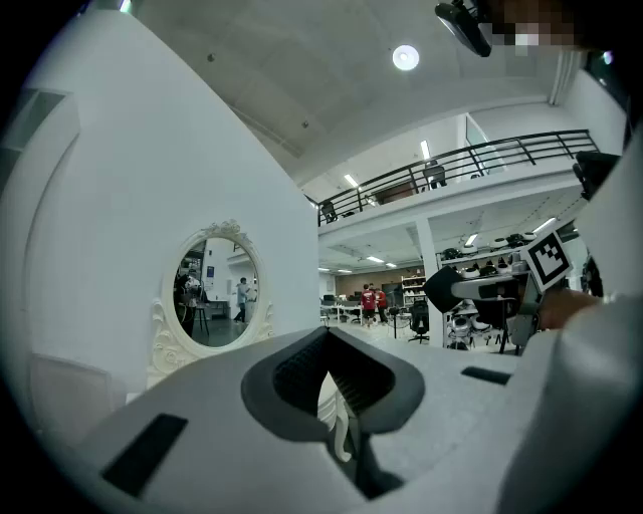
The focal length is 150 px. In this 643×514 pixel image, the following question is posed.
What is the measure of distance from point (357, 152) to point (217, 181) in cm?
426.6

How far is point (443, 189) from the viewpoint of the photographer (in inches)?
89.03

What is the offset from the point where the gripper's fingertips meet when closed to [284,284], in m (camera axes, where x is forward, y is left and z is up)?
(0.899, 0.271, -0.155)

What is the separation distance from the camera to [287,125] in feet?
11.655

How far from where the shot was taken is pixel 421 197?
248.6 cm

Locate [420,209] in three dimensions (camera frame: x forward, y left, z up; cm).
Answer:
(251.8, -182.7, 84.8)

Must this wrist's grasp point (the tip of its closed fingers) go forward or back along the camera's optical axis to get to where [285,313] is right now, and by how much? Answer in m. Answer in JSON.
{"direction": "forward", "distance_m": 0.866}

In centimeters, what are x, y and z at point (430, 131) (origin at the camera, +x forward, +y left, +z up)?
(312.3, -311.0, 358.9)

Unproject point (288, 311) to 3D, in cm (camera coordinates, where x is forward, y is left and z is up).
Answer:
(100.1, 23.9, -40.0)

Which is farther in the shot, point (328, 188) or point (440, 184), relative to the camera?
point (328, 188)

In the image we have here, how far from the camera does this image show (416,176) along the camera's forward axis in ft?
9.710

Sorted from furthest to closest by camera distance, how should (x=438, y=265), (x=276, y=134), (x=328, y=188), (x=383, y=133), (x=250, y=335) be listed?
(x=328, y=188) > (x=276, y=134) > (x=383, y=133) > (x=438, y=265) > (x=250, y=335)

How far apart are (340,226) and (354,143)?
2.518 metres

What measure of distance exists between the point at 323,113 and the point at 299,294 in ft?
15.064

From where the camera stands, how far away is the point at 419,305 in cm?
331.1

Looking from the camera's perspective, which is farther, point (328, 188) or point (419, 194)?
point (328, 188)

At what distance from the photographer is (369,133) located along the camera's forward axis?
3313mm

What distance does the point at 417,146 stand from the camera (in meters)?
3.662

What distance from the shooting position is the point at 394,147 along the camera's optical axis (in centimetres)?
381.7

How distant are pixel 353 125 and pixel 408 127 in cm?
144.6

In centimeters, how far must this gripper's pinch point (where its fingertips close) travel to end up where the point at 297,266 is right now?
106.4

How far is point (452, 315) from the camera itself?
200.0 cm

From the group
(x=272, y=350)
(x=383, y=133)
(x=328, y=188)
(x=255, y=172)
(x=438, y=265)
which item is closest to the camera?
(x=272, y=350)

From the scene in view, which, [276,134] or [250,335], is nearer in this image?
[250,335]

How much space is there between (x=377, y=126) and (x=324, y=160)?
186.1 cm

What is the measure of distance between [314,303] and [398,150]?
201.88 inches

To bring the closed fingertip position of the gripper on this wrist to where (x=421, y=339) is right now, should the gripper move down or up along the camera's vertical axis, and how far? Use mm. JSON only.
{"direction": "down", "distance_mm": 2164}
